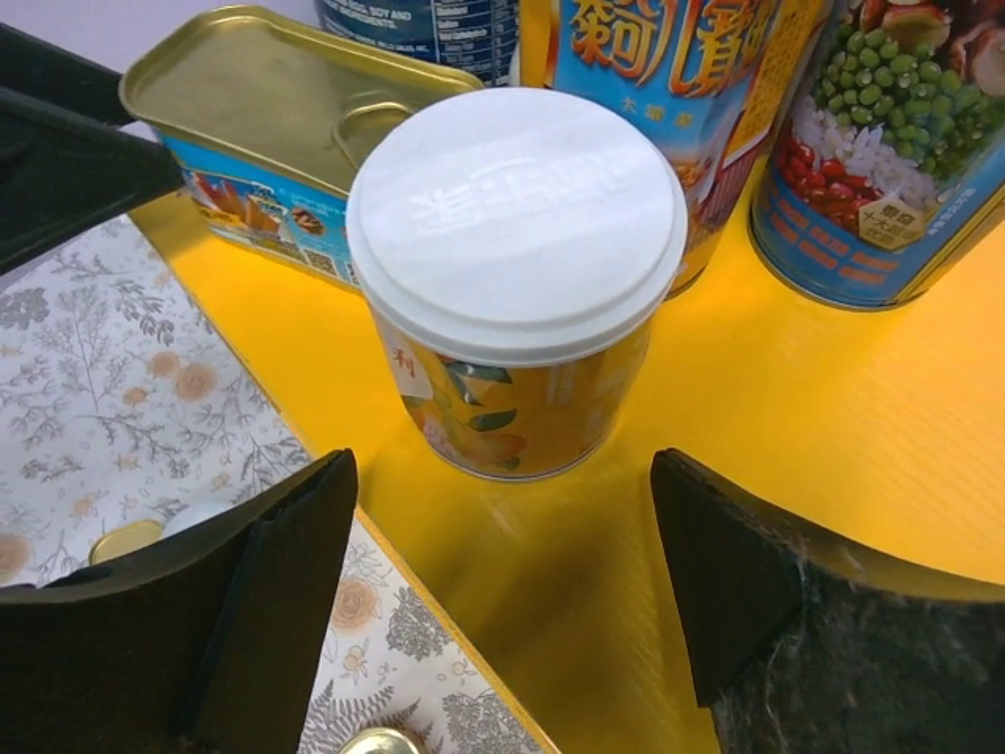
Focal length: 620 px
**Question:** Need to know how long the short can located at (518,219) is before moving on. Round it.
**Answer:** 9 cm

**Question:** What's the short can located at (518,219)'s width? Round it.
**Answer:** 6 cm

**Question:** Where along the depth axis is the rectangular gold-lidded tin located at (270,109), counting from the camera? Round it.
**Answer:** 17 cm

